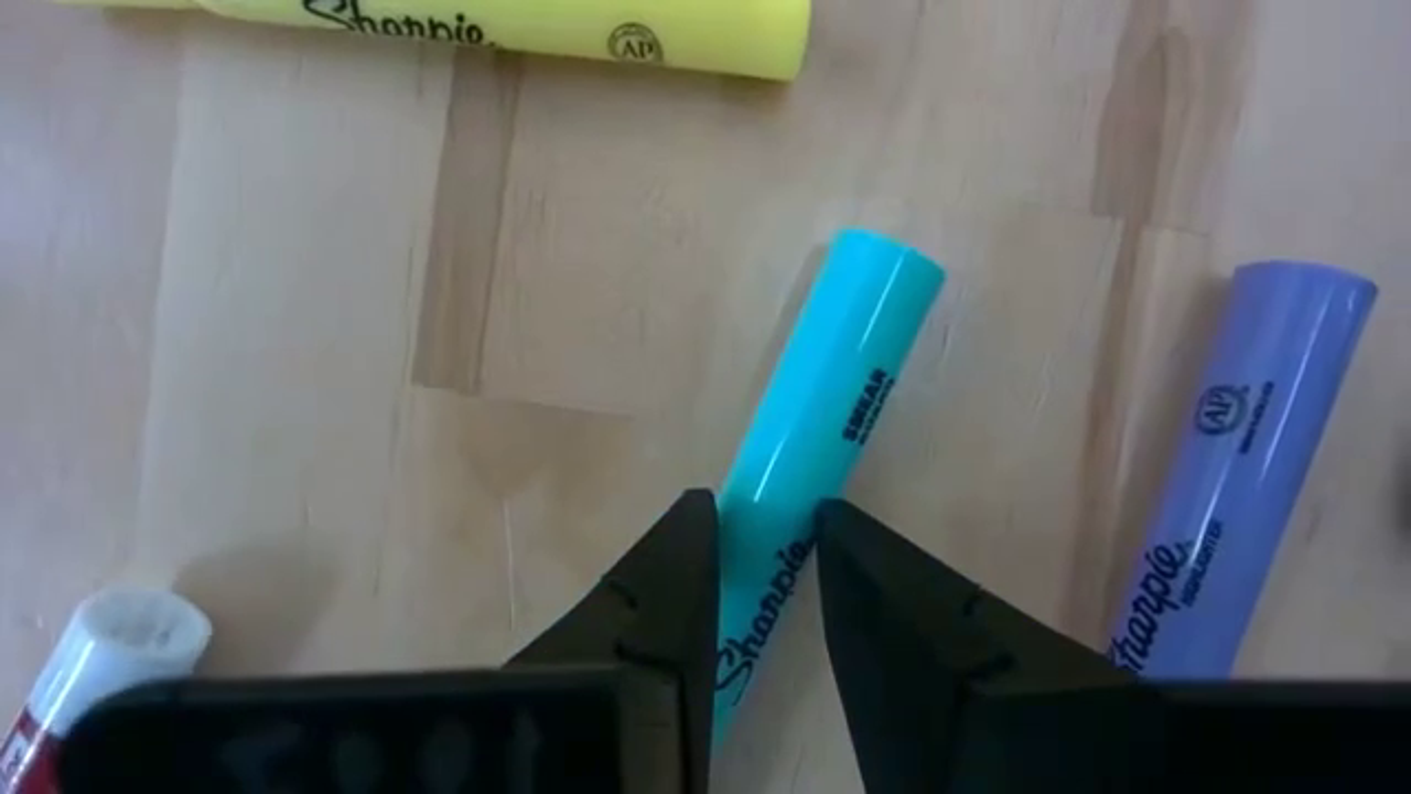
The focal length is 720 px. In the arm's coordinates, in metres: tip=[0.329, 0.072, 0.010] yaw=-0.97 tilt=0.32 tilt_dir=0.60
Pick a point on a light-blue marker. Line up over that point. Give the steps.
Light-blue marker: pixel (856, 351)
Going straight down, the gripper lands at: (777, 527)
Error right in the picture ≈ 0.009 m
Error up in the picture ≈ 0.026 m
Picture right, in the arm's axes = (cos(yaw), sin(yaw)) = (cos(-0.97), sin(-0.97)) = (0.565, -0.825)
Picture up, in the arm's axes = (-sin(yaw), cos(yaw)) = (0.825, 0.565)
Move = error right × picture right + error up × picture up = 0.009 × (0.565, -0.825) + 0.026 × (0.825, 0.565) = (0.027, 0.007) m
New position = tip + move = (0.329, 0.072) + (0.027, 0.007) = (0.356, 0.079) m
Length of the move = √(0.027² + 0.007²) = 0.028 m
Lined up before moving (within 0.02 m)? 0.028 ≥ 0.02, so no
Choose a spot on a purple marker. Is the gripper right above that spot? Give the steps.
Purple marker: pixel (1224, 486)
Going straight down, the gripper lands at: (777, 527)
Error right in the picture ≈ 0.063 m
Error up in the picture ≈ 0.008 m
Picture right, in the arm's axes = (cos(yaw), sin(yaw)) = (cos(-0.97), sin(-0.97)) = (0.565, -0.825)
Picture up, in the arm's axes = (-sin(yaw), cos(yaw)) = (0.825, 0.565)
Move = error right × picture right + error up × picture up = 0.063 × (0.565, -0.825) + 0.008 × (0.825, 0.565) = (0.042, -0.047) m
New position = tip + move = (0.329, 0.072) + (0.042, -0.047) = (0.371, 0.025) m
Length of the move = √(0.042² + (-0.047)²) = 0.063 m
Lined up (within 0.02 m)? 0.063 ≥ 0.02, so no
